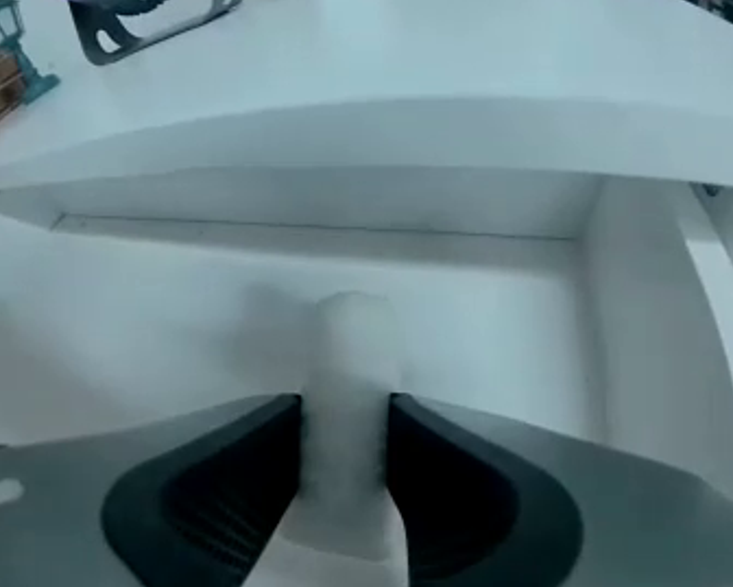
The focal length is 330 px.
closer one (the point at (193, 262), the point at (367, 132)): the point at (367, 132)
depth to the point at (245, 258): 8.5 in
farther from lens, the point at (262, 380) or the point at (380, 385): the point at (262, 380)
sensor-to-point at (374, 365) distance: 4.3 in
